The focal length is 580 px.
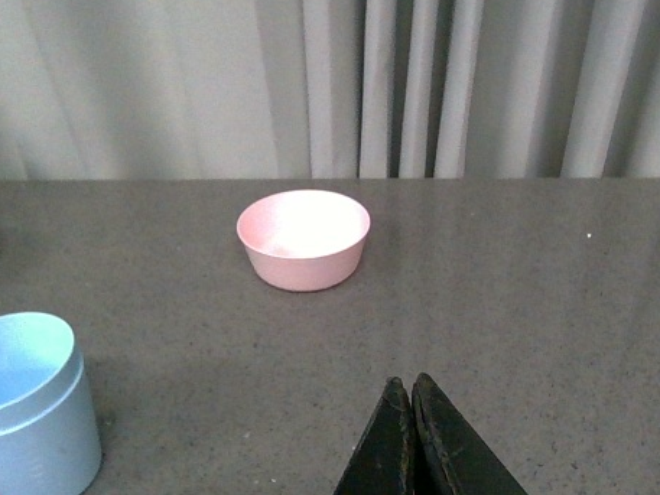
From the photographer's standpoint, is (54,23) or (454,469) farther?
(54,23)

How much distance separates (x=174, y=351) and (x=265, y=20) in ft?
1.175

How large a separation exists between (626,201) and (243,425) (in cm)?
50.9

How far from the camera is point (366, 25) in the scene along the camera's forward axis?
0.594m

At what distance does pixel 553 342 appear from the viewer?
44.3cm

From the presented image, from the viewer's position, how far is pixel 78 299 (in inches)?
20.29

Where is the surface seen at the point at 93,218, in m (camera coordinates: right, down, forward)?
(-0.259, -0.031, 0.645)

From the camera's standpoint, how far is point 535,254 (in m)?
0.555

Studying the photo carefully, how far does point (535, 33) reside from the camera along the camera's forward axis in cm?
60.7

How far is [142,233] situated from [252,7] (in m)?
0.260

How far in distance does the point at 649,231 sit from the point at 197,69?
0.519 metres

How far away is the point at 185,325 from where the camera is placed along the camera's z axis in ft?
1.567

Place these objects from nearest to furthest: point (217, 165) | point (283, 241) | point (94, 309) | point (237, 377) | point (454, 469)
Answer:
point (454, 469) → point (237, 377) → point (94, 309) → point (283, 241) → point (217, 165)

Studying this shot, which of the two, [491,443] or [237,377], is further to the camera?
[237,377]

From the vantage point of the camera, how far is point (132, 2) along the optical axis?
619 mm

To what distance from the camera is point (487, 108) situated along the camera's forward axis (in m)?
0.662

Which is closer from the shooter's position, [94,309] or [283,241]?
[94,309]

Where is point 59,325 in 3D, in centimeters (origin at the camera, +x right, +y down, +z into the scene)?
(-15.3, 4.5, 33.4)

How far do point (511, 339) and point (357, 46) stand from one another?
1.161 feet

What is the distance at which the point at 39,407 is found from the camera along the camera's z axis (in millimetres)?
293

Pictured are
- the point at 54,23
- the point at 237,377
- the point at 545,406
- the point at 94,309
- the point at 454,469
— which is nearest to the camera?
the point at 454,469

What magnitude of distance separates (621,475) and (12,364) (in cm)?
37.2

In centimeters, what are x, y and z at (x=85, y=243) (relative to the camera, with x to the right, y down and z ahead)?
(-24.8, -0.4, 59.9)
